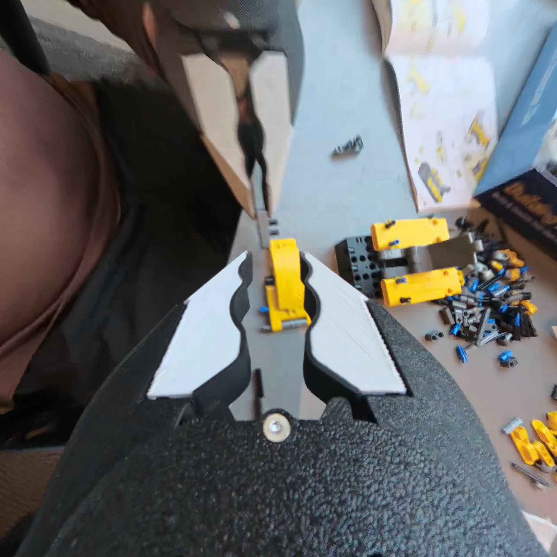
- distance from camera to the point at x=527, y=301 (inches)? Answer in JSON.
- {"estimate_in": 10.0}
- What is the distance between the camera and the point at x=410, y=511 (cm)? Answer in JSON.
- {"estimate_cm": 4.1}
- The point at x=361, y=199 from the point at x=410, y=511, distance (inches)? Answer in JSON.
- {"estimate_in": 9.4}
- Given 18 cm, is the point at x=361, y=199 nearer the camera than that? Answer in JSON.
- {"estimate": false}
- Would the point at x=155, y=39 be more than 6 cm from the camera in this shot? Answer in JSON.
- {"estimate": true}
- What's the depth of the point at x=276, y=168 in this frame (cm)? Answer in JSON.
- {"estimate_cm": 16.9}
